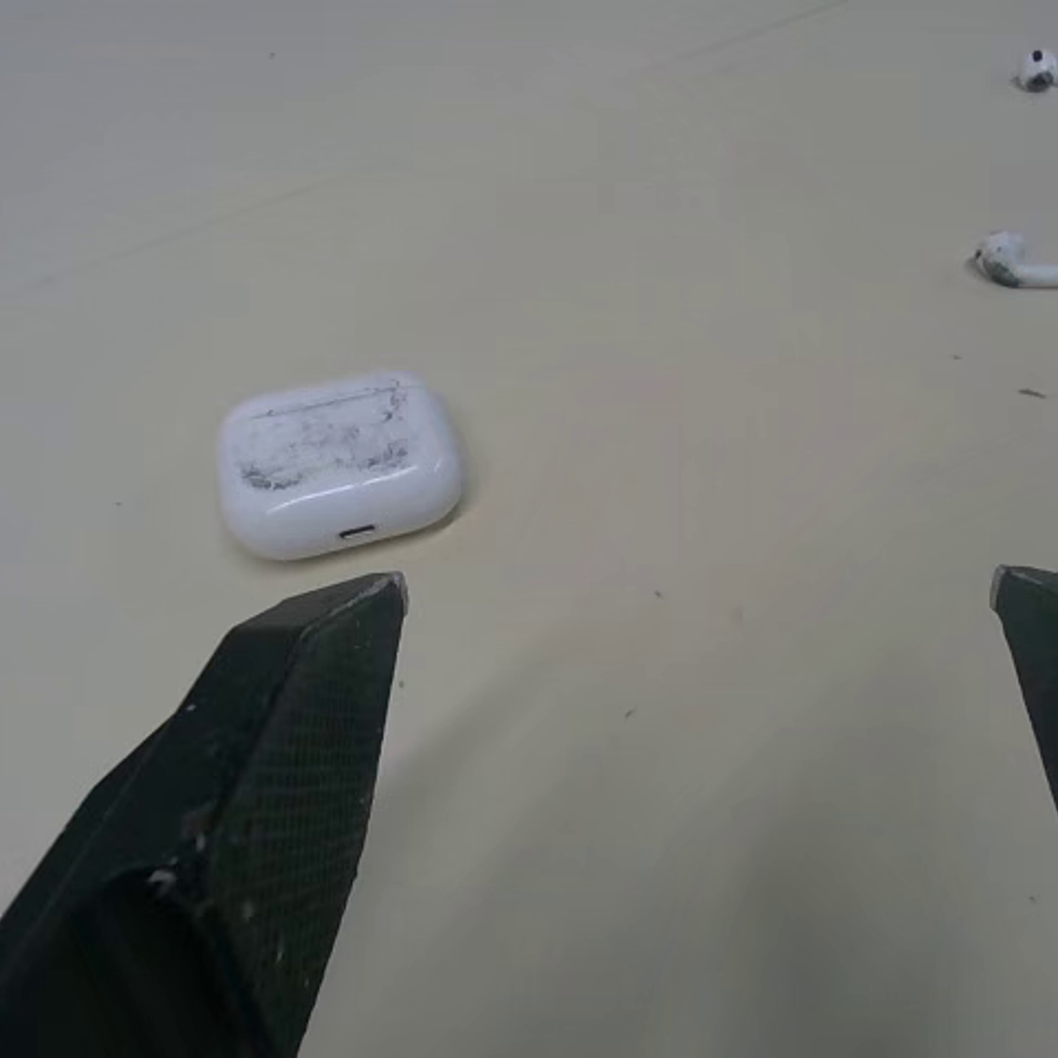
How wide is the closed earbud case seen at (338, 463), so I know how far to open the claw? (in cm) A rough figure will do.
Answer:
Roughly 5 centimeters.
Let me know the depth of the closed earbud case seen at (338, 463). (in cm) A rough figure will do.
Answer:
About 19 centimeters.
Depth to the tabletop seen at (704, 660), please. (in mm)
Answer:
That's 186 millimeters.
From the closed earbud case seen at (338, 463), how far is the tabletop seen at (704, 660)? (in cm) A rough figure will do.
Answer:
Roughly 9 centimeters.
